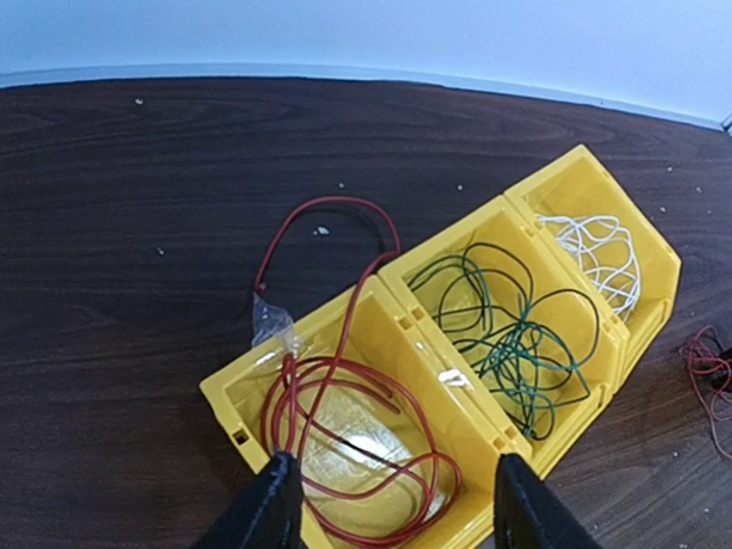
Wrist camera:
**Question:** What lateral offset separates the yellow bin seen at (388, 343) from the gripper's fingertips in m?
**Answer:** Left: 0.006 metres.

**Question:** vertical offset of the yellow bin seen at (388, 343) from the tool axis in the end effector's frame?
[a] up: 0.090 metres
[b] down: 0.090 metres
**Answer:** b

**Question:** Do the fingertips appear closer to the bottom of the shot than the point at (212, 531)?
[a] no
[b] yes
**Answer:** a

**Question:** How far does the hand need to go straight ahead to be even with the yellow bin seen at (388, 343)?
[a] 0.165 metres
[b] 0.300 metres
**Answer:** a

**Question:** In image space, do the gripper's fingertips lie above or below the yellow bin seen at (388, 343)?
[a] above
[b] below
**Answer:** b

